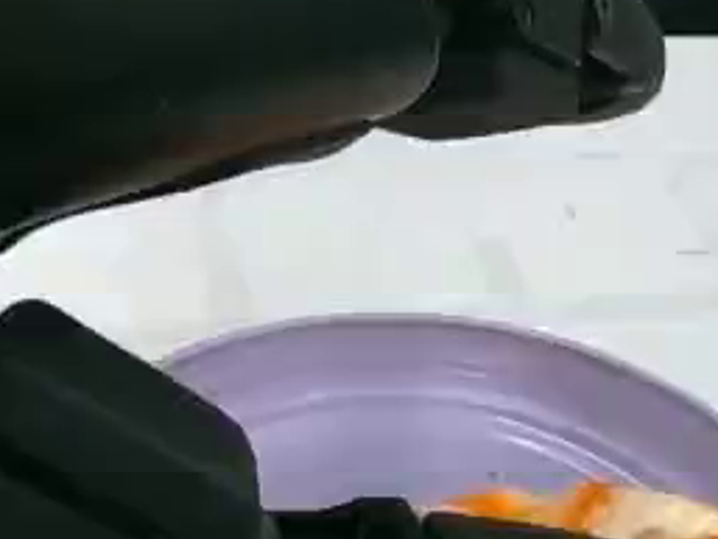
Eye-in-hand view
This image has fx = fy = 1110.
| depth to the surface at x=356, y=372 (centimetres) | 30.3 |
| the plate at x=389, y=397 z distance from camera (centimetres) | 30.2 |
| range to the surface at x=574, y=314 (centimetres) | 36.4 |
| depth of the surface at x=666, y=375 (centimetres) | 33.9 |
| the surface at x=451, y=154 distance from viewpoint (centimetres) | 44.8 |
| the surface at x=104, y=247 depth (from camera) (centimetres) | 38.1 |
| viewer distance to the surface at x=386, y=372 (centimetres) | 30.4 |
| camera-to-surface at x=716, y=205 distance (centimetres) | 43.0 |
